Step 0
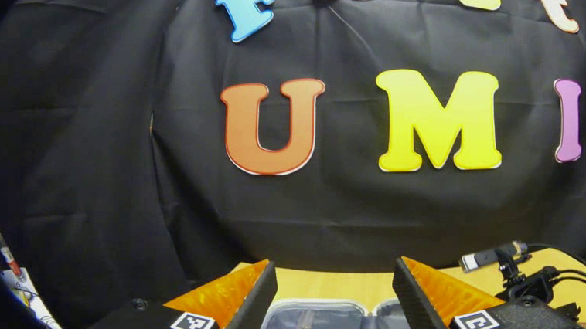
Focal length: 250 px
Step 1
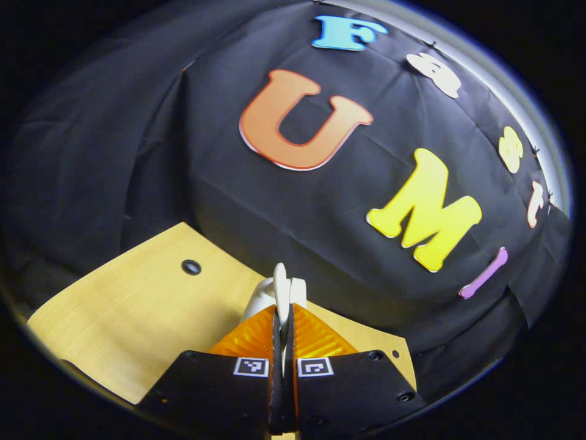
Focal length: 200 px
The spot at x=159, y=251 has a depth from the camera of 37.8 cm.
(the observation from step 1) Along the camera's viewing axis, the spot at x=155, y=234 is 55.3 cm out.
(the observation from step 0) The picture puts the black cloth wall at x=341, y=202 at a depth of 57.9 cm.
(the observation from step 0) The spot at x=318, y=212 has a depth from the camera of 60.3 cm.
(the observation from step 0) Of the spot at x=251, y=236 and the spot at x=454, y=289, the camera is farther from the spot at x=251, y=236.
